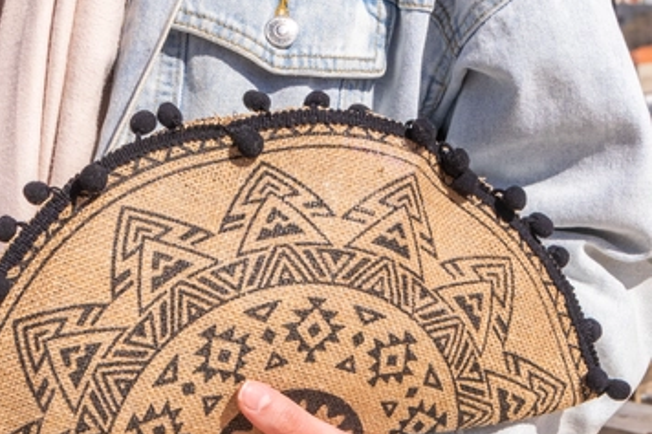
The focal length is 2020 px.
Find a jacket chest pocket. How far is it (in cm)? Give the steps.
Pixel: (270, 35)
Edge pixels: (165, 44), (391, 24)
Apparent span = √((391 − 165)² + (44 − 24)²) = 227 px
Real span ≈ 11.9 cm
Depth = focal length × real span / apparent span = 2020 × 11.9 / 227 = 105.9 cm
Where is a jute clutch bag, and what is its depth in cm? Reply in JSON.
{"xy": [242, 303], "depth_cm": 100.4}
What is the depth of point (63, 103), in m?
1.051
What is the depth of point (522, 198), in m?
1.031
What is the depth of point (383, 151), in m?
1.014
